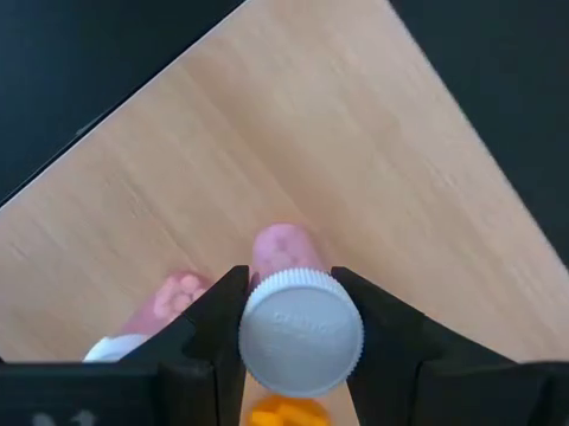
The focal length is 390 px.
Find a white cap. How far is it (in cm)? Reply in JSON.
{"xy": [301, 327], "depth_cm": 7.5}
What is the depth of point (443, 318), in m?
0.147
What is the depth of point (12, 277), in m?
0.148
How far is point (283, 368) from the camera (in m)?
0.076
